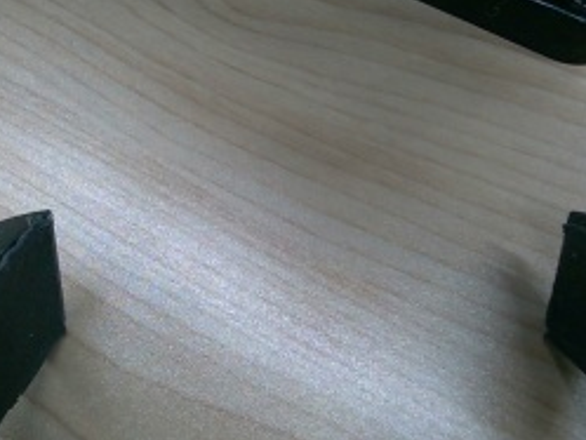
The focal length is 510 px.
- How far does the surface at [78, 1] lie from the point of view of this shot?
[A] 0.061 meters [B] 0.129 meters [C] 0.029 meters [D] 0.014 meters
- B
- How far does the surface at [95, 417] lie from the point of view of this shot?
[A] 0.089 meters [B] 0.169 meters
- A
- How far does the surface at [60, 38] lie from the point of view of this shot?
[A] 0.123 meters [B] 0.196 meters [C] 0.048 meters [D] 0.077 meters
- A
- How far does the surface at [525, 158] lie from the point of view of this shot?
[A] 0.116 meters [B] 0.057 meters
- A
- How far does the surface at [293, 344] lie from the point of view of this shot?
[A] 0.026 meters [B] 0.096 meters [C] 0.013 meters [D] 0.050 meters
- B
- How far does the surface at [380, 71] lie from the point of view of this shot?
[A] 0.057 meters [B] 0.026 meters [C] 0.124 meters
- C
